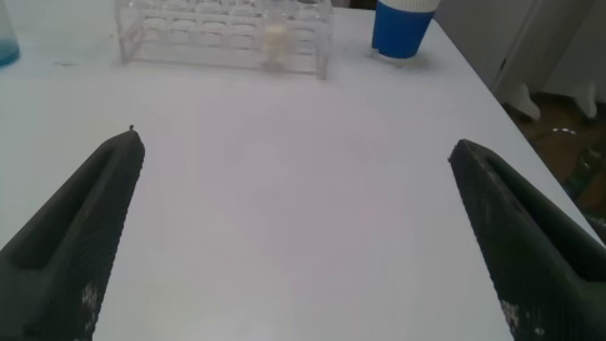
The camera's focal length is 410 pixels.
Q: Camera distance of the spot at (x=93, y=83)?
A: Around 41.4 centimeters.
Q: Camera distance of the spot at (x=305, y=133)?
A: Around 39.2 centimeters.
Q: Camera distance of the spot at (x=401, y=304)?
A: Around 26.6 centimeters.
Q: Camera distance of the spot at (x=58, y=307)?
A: Around 6.7 centimeters.
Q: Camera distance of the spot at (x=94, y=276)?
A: Around 8.2 centimeters.
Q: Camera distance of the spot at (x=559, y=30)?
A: Around 169.4 centimeters.
